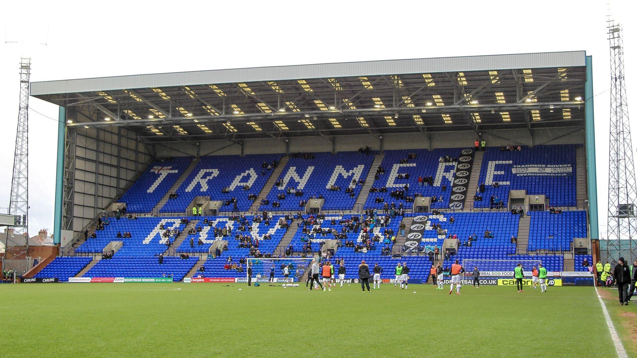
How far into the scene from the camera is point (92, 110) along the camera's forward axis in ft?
194

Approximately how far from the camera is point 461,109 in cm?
4650

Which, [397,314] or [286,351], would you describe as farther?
[397,314]

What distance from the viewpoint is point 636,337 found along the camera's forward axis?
38.9 ft

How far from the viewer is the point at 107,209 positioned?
6412 centimetres

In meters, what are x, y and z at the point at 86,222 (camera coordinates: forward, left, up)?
(61.25, 22.26, -4.18)

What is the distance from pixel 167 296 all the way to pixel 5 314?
1008 cm

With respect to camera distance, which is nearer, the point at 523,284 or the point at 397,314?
the point at 397,314

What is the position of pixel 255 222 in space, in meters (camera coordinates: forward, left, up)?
(58.31, 5.77, -3.93)

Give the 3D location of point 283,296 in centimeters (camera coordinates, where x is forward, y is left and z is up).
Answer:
(2552, 138, -471)

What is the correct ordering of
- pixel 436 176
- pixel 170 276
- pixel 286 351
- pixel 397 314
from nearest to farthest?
pixel 286 351 < pixel 397 314 < pixel 170 276 < pixel 436 176

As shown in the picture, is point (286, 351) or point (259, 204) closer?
point (286, 351)

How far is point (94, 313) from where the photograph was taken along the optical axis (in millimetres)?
16656

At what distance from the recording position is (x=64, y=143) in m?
57.8

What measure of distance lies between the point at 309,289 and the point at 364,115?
68.7 feet

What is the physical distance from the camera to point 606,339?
1145 cm

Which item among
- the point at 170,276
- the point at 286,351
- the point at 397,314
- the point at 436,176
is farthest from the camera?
the point at 436,176

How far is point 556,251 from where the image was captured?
152ft

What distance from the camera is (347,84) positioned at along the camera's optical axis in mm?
49438

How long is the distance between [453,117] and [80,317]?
48589mm

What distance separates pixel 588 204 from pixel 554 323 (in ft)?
117

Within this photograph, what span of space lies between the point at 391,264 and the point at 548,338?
3662 cm

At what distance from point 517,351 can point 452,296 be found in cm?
1647
